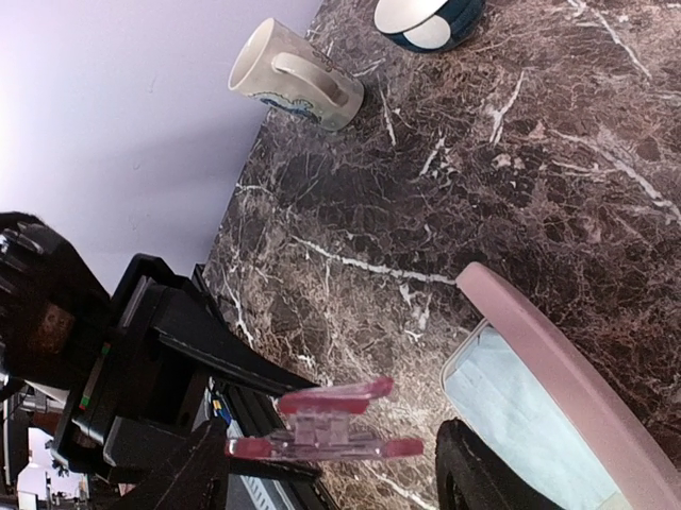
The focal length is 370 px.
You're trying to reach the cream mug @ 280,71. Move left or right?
left
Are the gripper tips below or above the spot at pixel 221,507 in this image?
above
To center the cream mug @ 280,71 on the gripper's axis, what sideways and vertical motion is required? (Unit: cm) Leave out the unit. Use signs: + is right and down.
-5.2, -11.0
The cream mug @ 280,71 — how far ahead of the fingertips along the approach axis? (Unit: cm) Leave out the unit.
31.4
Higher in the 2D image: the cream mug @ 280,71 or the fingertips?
the cream mug @ 280,71
